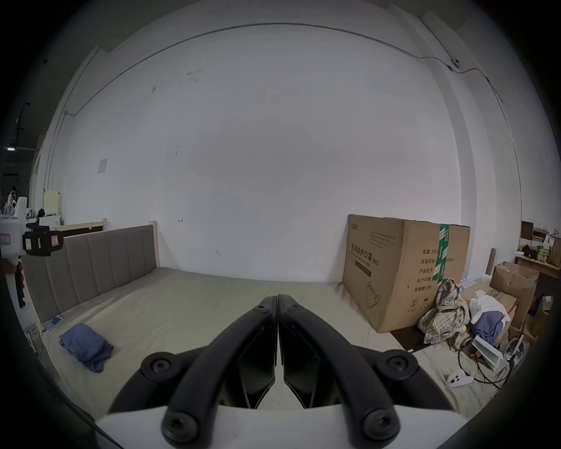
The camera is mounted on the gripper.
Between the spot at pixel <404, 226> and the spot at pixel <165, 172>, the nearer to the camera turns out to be the spot at pixel <404, 226>.
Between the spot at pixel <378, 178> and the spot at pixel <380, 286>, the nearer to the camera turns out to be the spot at pixel <380, 286>.
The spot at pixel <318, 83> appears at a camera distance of 1001mm.
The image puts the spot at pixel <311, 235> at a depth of 1118mm.
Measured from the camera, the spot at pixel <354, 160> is 1055mm away.
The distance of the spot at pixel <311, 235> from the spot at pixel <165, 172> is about 1259mm.
